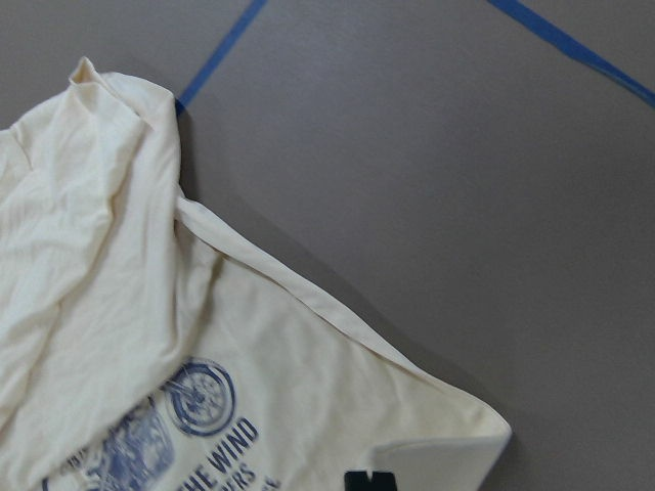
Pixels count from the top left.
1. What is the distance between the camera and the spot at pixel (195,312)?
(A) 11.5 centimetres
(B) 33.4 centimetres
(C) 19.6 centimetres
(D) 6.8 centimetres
B
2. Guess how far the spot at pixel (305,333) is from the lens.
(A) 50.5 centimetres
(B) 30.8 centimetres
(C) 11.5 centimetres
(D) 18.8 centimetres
B
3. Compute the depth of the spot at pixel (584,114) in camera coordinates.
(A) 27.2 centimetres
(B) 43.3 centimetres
A
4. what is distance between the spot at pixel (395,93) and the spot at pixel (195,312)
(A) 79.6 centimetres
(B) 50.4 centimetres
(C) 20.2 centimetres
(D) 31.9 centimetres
C
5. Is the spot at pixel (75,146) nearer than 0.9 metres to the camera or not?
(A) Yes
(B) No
A
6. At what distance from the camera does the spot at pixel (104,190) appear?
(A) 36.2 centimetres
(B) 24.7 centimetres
A
